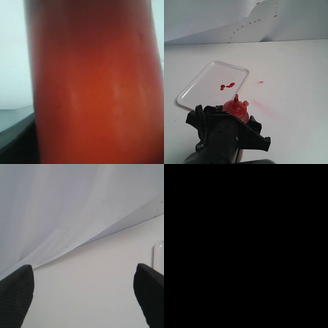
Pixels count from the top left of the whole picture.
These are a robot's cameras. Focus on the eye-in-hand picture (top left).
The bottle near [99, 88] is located 6cm from the end effector's fingertips.
